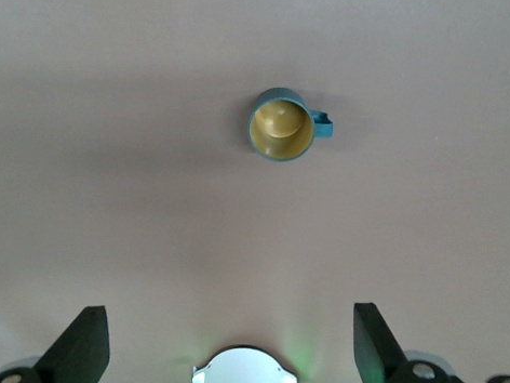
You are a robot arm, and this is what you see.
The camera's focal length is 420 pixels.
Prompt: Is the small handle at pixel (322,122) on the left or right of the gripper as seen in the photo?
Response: right

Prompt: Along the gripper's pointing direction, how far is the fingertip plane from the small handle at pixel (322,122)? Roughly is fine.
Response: 0.42 m

